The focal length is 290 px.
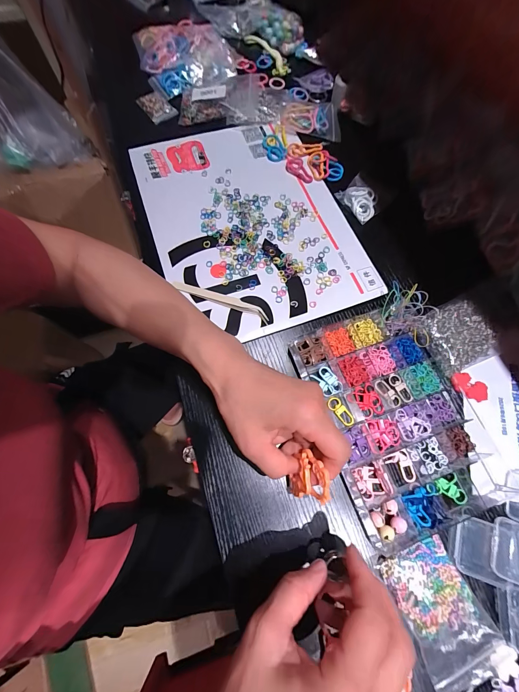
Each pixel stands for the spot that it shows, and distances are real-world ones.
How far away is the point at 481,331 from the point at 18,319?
3.013 ft

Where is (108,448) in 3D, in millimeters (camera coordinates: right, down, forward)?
(-223, 151, 431)

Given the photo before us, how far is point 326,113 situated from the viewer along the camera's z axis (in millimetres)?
443

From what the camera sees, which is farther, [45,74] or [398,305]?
[45,74]

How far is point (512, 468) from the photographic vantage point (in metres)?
0.293

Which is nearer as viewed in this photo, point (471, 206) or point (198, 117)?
point (471, 206)

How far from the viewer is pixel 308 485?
0.803 ft

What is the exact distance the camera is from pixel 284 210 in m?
0.390

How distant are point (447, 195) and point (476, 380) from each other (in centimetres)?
23.2

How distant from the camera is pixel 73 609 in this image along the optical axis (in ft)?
1.210

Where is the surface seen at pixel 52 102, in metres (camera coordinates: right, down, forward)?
(-0.483, -0.568, 0.673)

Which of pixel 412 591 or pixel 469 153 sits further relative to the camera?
pixel 469 153

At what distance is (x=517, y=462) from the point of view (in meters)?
0.296

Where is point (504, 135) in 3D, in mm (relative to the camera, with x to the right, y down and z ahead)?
(298, -256, 363)

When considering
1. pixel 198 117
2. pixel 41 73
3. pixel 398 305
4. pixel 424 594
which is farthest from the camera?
pixel 41 73

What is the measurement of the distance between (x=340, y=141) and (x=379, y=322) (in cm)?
30.3

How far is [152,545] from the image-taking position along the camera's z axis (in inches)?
17.43

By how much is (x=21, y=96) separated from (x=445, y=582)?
3.681 ft

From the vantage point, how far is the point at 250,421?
23.7 cm

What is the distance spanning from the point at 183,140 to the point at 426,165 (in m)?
0.336

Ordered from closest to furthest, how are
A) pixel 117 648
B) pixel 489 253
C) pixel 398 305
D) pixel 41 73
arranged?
1. pixel 398 305
2. pixel 489 253
3. pixel 41 73
4. pixel 117 648

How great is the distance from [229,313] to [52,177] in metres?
0.708

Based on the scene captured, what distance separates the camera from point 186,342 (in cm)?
26.2
